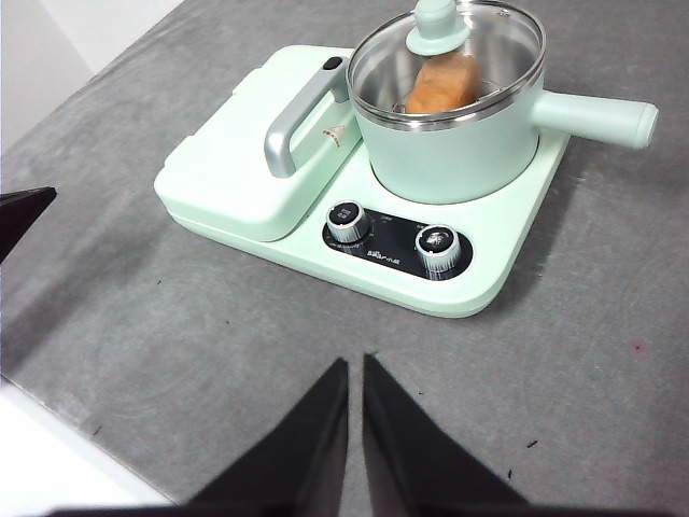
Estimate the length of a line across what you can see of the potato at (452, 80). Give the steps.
True size ~ 5.3 cm
Edges: (413, 85), (479, 78)
Size in pixels = sqrt((479 - 413)**2 + (85 - 78)**2) = 66 px
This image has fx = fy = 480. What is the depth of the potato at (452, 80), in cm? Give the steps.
Depth = focal length * true size / size in pixels = 480 * 5.3 / 66 = 38.5 cm
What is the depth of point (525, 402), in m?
0.351
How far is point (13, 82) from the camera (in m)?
1.362
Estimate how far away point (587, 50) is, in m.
0.570
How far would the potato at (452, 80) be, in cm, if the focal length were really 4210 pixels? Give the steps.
Depth = focal length * true size / size in pixels = 4210 * 5.3 / 66 = 338.1 cm
